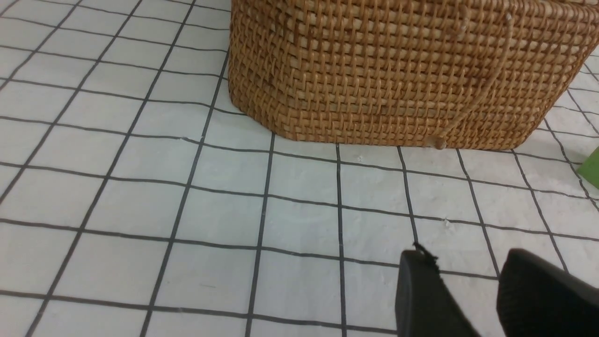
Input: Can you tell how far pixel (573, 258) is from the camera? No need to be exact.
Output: 11 inches
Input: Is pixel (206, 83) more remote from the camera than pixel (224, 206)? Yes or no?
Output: Yes
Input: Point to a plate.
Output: Not found
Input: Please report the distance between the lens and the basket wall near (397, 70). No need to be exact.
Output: 11 inches
